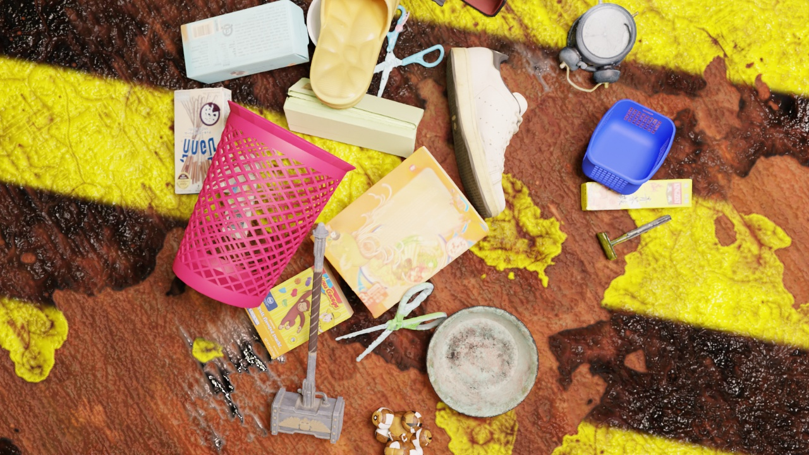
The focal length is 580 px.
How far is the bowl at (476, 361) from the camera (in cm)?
82.9
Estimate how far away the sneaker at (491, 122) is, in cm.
80.7
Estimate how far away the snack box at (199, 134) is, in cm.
83.5
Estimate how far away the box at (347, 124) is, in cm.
81.4
